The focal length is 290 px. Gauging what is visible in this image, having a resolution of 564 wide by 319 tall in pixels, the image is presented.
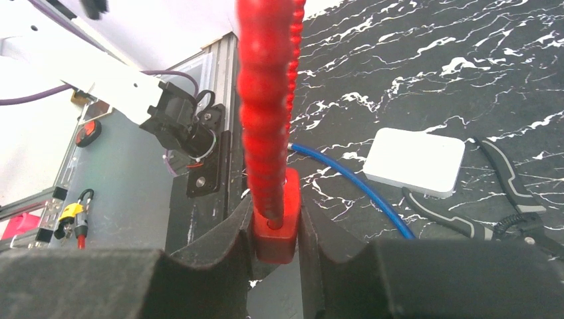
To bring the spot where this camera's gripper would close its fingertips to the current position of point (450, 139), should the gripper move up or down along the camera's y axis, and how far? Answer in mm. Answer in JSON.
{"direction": "up", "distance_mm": 45}

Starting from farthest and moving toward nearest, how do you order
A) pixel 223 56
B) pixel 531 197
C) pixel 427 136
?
pixel 223 56 → pixel 427 136 → pixel 531 197

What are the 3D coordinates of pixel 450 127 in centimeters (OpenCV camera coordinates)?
(21.5, -4.5, 36.6)

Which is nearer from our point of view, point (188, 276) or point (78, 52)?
point (188, 276)

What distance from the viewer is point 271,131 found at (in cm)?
6.5

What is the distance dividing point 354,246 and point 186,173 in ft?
1.706

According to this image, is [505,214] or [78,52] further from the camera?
[78,52]

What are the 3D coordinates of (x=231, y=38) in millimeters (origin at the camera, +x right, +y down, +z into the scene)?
(-126, -304, 702)

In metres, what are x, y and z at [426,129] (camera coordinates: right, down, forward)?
(0.191, -0.043, 0.380)

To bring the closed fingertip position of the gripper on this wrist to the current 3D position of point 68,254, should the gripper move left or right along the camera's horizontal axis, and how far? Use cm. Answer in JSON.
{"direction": "left", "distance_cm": 1.7}

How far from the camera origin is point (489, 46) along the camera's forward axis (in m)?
0.390

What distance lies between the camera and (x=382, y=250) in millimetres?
37

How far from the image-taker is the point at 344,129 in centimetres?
43.7

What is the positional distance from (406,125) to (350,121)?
0.079 m

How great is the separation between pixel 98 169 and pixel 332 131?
60.2 centimetres

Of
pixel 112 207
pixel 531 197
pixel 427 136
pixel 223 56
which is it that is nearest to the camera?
pixel 531 197

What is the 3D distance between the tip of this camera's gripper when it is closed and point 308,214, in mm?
44

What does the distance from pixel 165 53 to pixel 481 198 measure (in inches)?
29.29

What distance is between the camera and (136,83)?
417 mm

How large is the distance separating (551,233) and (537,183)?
5.2 centimetres

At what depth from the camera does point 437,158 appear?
334mm

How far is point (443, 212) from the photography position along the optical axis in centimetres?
32.0

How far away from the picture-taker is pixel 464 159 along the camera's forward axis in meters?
0.342

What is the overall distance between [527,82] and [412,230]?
23.0 cm

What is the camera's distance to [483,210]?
31.1cm

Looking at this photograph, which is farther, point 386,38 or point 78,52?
point 386,38

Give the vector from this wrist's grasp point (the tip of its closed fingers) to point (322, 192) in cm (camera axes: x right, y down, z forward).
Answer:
(6.4, 2.5, 26.0)
